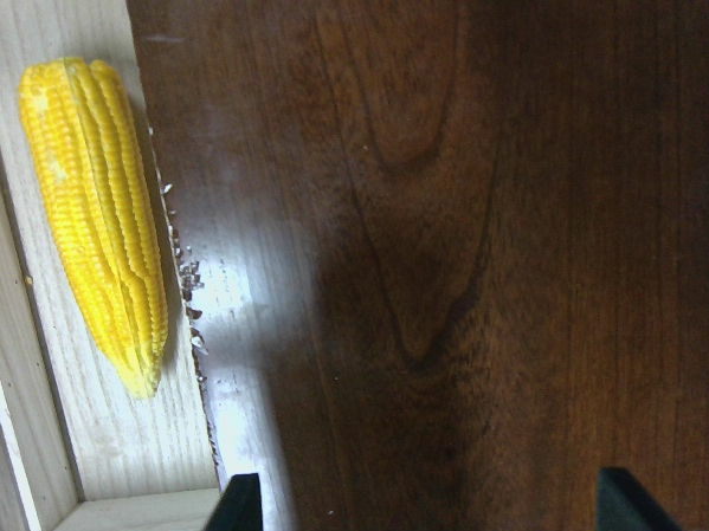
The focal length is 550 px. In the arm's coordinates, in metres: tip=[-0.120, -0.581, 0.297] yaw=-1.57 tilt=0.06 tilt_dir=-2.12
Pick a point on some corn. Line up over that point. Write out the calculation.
Corn: pixel (77, 121)
Spot straight below the gripper: (400, 382)
Gap right in the picture ~ -0.151 m
Gap up in the picture ~ 0.124 m
Picture right, in the arm's axes = (cos(yaw), sin(yaw)) = (cos(-1.57), sin(-1.57)) = (0.001, -1.000)
Picture up, in the arm's axes = (-sin(yaw), cos(yaw)) = (1.000, 0.001)
Move = gap right * picture right + gap up * picture up = -0.151 * (0.001, -1.000) + 0.124 * (1.000, 0.001) = (0.124, 0.151) m
Target = tip + move = (-0.120, -0.581) + (0.124, 0.151) = (0.004, -0.430) m
Distance to move = sqrt(0.124**2 + 0.151**2) = 0.195 m
Lined up before the move (within 0.02 m)? 0.195 >= 0.02, so no
